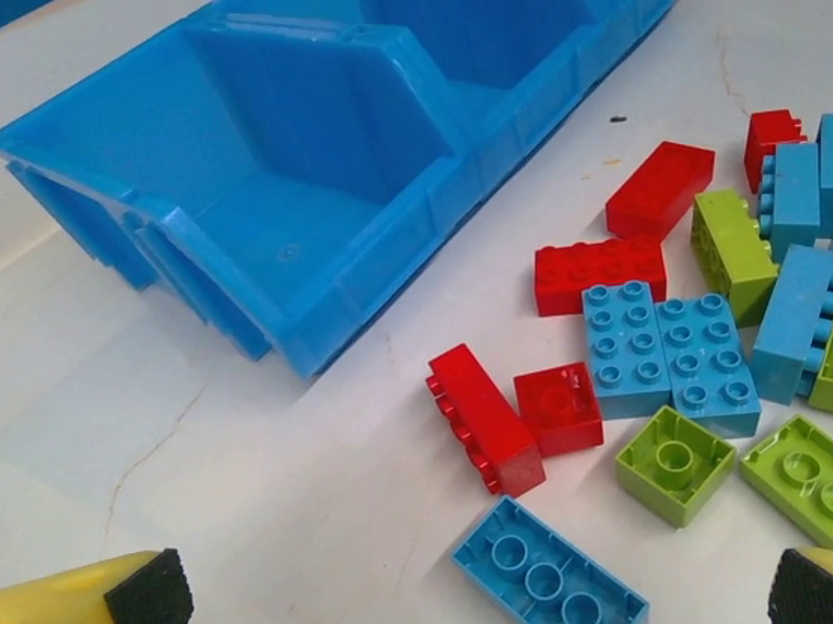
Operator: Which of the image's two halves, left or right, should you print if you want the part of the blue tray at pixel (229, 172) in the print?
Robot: left
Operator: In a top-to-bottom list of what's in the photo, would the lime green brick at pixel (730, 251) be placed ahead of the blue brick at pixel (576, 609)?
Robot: yes
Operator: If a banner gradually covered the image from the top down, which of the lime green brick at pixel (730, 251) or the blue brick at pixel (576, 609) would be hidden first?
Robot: the lime green brick
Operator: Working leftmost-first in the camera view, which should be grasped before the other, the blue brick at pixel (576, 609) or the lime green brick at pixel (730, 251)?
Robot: the blue brick
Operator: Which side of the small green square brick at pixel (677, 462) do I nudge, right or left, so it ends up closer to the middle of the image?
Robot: right
